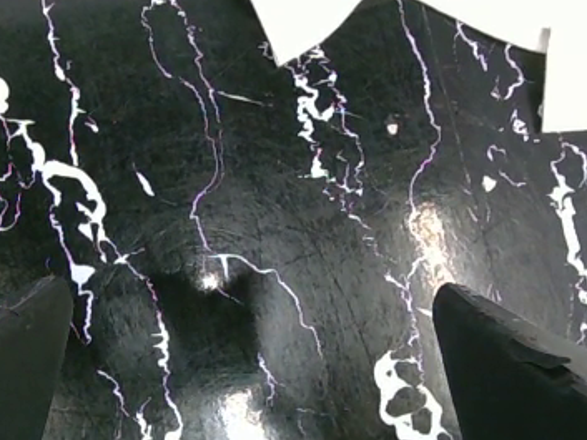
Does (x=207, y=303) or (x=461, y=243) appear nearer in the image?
(x=207, y=303)

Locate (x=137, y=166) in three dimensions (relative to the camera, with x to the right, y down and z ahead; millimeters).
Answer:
(-57, -19, 235)

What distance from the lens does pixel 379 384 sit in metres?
0.257

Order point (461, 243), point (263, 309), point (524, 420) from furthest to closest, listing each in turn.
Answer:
point (461, 243)
point (263, 309)
point (524, 420)

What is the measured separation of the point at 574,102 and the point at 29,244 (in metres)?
0.233

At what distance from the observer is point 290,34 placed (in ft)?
0.818

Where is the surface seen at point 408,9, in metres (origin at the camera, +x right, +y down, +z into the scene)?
(0.048, -0.088, 0.272)

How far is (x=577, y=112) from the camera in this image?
0.290 meters

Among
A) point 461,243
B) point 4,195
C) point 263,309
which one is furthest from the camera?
point 461,243

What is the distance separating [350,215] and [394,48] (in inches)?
2.84

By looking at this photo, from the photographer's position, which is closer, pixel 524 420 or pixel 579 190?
pixel 524 420

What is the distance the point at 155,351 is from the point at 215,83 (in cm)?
10.2

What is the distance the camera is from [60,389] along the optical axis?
8.72 inches

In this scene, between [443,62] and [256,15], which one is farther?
[443,62]

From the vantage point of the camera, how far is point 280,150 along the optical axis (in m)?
0.252

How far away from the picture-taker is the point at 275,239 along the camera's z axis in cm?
24.8

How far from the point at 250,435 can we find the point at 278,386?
21mm

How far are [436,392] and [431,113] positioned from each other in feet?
0.374

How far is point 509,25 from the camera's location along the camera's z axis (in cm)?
28.2

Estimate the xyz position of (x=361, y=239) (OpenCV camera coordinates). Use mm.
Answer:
(27, 8, 259)

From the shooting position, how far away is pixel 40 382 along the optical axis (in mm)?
129

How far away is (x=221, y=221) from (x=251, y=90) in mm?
52

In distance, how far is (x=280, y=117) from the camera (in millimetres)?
253
